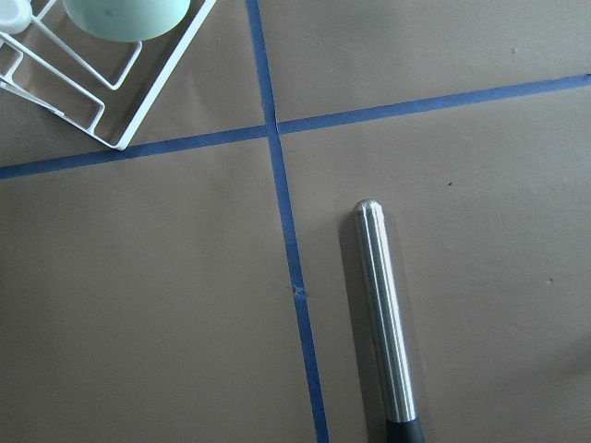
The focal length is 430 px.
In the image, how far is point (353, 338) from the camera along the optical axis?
1.147 feet

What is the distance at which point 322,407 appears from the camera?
1.147 feet

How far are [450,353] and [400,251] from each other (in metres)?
0.09

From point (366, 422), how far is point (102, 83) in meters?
0.35

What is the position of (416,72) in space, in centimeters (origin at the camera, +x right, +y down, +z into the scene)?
(9.8, -12.3, 34.8)

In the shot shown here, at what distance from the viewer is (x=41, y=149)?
34.4cm

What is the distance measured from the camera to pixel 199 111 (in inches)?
13.62

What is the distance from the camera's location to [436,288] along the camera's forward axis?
350 millimetres

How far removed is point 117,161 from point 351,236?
7.78 inches

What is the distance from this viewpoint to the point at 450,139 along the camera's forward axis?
1.146 ft

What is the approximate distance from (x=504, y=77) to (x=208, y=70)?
0.24m

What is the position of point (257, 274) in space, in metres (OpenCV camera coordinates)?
(-0.031, 0.041, 0.348)

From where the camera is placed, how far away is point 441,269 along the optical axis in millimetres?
350

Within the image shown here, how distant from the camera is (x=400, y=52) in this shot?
0.35 meters

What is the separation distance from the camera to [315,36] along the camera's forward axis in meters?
0.35

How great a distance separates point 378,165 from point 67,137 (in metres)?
0.25

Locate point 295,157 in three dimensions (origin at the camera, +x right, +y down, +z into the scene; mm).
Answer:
(-1, -54, 348)

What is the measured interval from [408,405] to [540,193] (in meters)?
0.20
